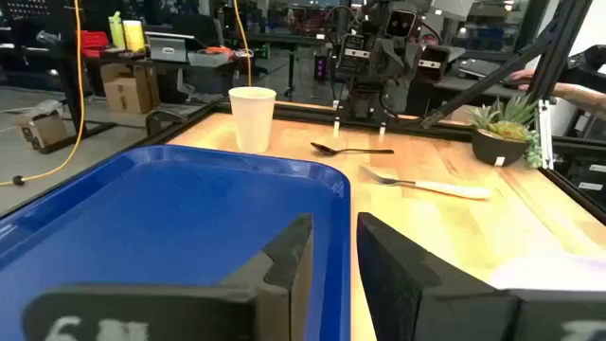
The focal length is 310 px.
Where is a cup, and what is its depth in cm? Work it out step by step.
Position in the image: (253, 99)
Edge pixels: (235, 120), (272, 120)
Apparent size = 272 - 235 = 37 px
True size ≈ 6.8 cm
Distance = focal length * true size / apparent size = 310 * 6.8 / 37 = 57.0 cm
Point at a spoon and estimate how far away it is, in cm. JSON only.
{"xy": [327, 151], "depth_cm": 60.6}
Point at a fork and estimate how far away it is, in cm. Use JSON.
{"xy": [478, 193], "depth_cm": 49.7}
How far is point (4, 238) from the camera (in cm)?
30.8
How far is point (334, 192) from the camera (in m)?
0.464
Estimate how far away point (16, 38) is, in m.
2.650
